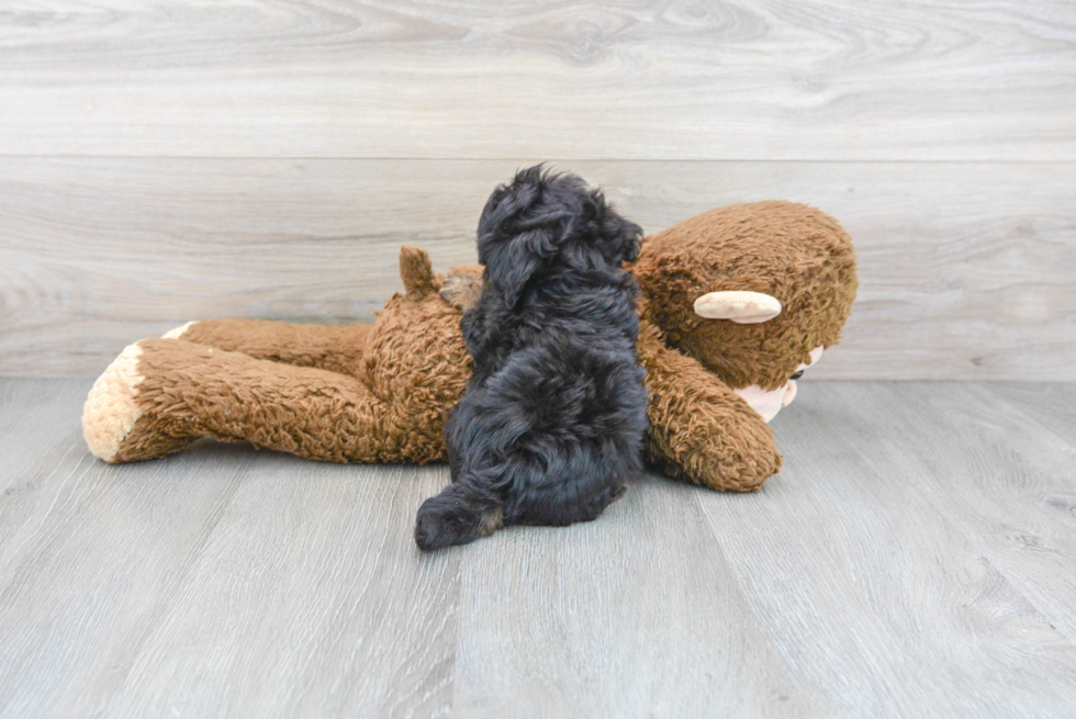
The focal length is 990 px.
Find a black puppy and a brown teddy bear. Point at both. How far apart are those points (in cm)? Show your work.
Black puppy: at (544, 367), depth: about 67.2 cm
Brown teddy bear: at (417, 356), depth: about 73.9 cm
Offset in the image plane: about 9.5 cm
Depth offset = 73.9 - 67.2 = 6.7 cm
Total distance = sqrt(offset in the image plane^2 + depth offset^2) = sqrt(9.5^2 + 6.7^2) = 11.6 cm
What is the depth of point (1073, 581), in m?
0.635
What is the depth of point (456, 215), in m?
0.924
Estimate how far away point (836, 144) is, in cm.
92.4
